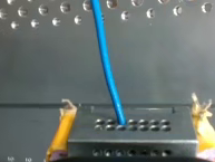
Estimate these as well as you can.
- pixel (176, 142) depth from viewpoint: 105 mm
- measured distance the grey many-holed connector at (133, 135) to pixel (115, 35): 161 mm
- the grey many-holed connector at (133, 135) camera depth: 110 mm
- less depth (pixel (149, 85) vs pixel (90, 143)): pixel (90, 143)
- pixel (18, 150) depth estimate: 320 mm
